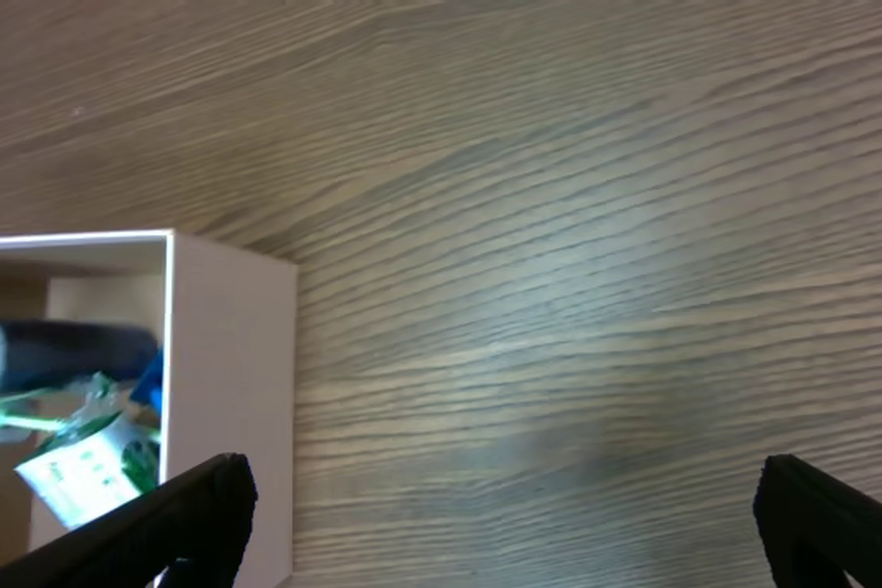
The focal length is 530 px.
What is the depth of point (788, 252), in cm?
28.8
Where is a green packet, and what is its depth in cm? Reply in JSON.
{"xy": [89, 471], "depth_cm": 27.9}
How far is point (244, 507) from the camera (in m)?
0.093
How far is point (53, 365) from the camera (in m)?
0.266
